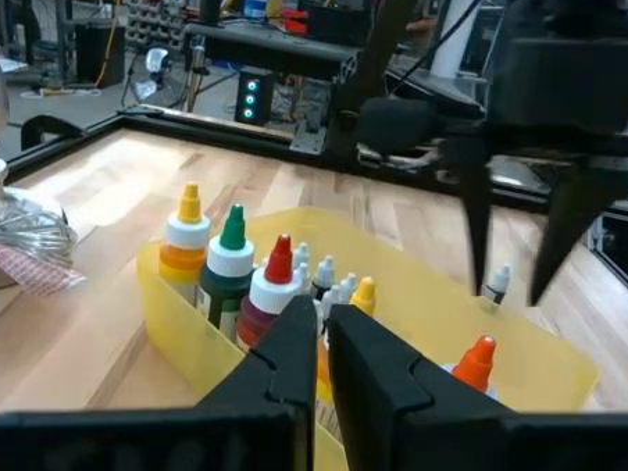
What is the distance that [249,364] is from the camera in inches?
2.68

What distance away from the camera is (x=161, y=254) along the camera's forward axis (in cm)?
31.4

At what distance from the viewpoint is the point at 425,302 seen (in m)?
0.38

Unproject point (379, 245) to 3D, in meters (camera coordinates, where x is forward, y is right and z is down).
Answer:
(0.399, 0.057, 0.009)

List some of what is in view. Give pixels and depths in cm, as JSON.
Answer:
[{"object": "food coloring bottles", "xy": [241, 268], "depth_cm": 27.8}]

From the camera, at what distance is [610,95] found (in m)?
0.21

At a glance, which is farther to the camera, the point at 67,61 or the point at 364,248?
the point at 67,61

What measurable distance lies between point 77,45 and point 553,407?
14.699 ft

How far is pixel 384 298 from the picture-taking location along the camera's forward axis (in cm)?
40.5

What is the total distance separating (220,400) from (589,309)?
62.2cm

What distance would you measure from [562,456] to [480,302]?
32.5 cm

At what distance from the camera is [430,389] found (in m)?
0.07

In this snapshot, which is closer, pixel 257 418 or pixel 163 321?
pixel 257 418

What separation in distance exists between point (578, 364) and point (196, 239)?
0.888 ft

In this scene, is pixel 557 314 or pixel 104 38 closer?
pixel 557 314

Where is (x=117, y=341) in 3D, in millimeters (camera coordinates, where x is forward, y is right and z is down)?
(353, -159, 85)

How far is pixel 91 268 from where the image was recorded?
0.44 meters

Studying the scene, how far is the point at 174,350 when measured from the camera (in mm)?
328
